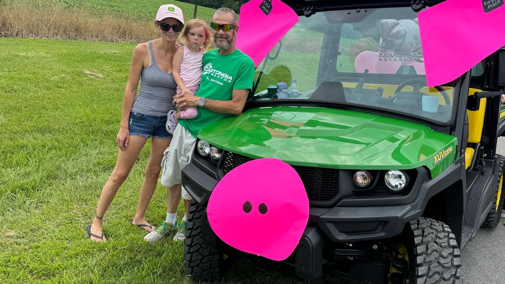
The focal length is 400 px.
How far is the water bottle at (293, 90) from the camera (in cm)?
324.6
